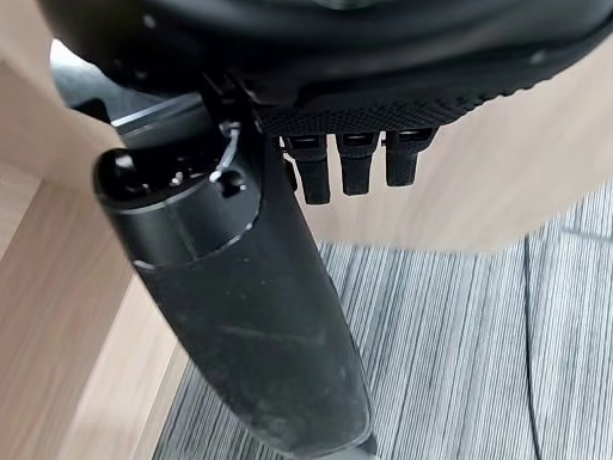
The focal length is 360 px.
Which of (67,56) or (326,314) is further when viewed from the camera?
(326,314)

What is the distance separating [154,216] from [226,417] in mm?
581

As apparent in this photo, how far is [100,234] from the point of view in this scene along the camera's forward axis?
21.34 inches

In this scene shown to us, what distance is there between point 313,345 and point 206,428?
1.823 ft

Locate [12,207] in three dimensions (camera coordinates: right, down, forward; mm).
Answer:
(-442, -35, 548)

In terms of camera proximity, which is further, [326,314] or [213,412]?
[213,412]

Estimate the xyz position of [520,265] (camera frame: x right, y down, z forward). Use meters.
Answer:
(0.340, 0.056, 0.576)

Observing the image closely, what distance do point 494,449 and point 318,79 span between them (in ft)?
2.037

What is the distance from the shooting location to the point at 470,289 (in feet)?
1.890

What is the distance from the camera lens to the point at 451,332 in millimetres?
563

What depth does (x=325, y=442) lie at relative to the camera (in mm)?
126

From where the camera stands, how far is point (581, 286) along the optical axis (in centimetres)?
55.7

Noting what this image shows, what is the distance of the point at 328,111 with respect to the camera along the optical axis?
0.072 m

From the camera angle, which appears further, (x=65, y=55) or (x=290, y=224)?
(x=290, y=224)

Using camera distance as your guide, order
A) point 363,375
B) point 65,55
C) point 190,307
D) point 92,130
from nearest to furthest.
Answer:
point 65,55, point 190,307, point 363,375, point 92,130

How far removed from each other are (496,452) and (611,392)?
0.185 m

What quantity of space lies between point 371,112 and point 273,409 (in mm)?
87

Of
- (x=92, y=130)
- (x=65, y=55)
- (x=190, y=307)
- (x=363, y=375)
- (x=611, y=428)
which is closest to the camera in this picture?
(x=65, y=55)

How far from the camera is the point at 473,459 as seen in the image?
514mm

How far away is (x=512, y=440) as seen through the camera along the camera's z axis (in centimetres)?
51.4

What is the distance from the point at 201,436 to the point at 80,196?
412mm

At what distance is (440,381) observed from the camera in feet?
1.792

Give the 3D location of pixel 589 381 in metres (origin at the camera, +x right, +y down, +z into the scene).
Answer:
(0.407, 0.218, 0.521)
